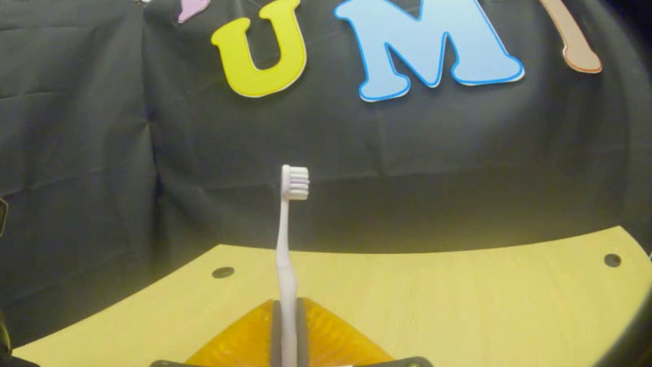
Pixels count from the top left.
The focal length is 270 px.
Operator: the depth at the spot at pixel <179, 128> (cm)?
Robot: 79.9
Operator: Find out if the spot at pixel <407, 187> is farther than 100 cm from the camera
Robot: No
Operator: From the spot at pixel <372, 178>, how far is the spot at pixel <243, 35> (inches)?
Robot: 23.0
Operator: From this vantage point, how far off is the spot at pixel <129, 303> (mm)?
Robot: 406
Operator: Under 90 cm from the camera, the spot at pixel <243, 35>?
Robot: Yes
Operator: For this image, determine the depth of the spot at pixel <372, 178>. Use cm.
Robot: 60.2
